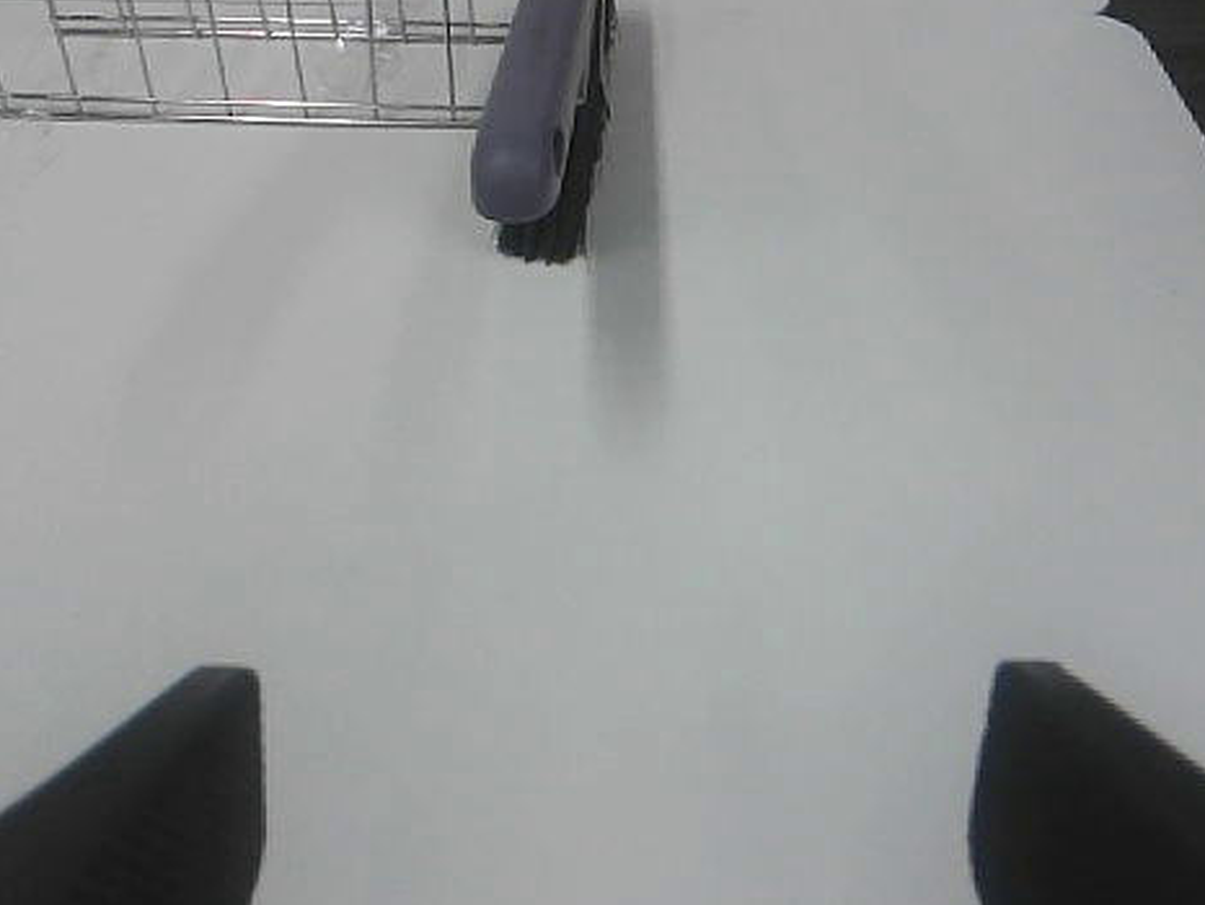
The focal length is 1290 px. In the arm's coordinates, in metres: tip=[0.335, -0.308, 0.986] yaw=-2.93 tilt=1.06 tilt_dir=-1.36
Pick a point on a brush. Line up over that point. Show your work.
Brush: pixel (541, 65)
Going straight down, the gripper lands: below the picture
Gap right in the picture ≈ -0.020 m
Gap up in the picture ≈ 0.349 m
Picture right, in the arm's axes = (cos(yaw), sin(yaw)) = (cos(-2.93), sin(-2.93)) = (-0.978, -0.210)
Picture up, in the arm's axes = (-sin(yaw), cos(yaw)) = (0.210, -0.978)
Move = gap right · picture right + gap up · picture up = -0.020 · (-0.978, -0.210) + 0.349 · (0.210, -0.978) = (0.093, -0.337) m
New position = tip + move = (0.335, -0.308) + (0.093, -0.337) = (0.428, -0.645) m
Length of the move = √(0.093² + (-0.337)²) = 0.350 m
Lined up already (within 0.02 m)? 0.350 ≥ 0.02, so no
